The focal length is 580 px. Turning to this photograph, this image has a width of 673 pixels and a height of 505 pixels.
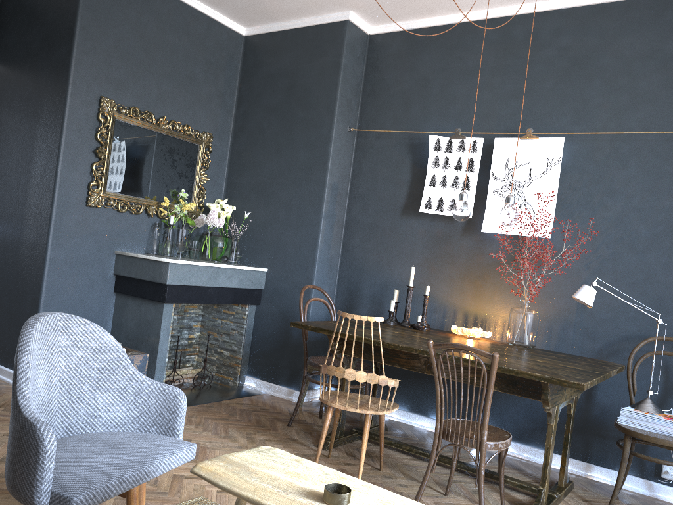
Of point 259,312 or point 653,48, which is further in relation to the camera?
point 259,312

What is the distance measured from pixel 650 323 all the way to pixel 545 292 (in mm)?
626

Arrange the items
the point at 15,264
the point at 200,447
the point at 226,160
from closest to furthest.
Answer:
the point at 200,447, the point at 15,264, the point at 226,160

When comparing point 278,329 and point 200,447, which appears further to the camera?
point 278,329

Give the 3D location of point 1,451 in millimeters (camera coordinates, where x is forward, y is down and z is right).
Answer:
(2769, 900, -1591)

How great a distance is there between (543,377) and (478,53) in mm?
2570

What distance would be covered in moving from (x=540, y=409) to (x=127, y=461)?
2.78 m

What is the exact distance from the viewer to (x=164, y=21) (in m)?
4.41

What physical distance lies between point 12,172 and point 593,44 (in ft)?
13.3

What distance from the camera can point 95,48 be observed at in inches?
157

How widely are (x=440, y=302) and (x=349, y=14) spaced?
2277 mm

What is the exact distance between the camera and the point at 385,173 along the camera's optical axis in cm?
452

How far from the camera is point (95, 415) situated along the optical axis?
6.63 ft

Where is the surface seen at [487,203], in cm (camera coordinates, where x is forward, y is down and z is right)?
(394, -39, 102)

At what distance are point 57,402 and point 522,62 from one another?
3.51 metres

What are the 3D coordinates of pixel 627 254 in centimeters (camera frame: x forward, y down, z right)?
(352, -5, 176)

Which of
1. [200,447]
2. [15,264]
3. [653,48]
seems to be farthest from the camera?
[15,264]

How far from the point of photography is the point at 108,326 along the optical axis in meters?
4.29

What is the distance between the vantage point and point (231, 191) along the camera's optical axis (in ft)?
16.5

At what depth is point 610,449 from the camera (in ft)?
11.5

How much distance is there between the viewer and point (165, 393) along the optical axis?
209 cm

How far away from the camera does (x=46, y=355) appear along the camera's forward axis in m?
1.85

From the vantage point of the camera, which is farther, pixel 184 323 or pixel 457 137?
pixel 184 323
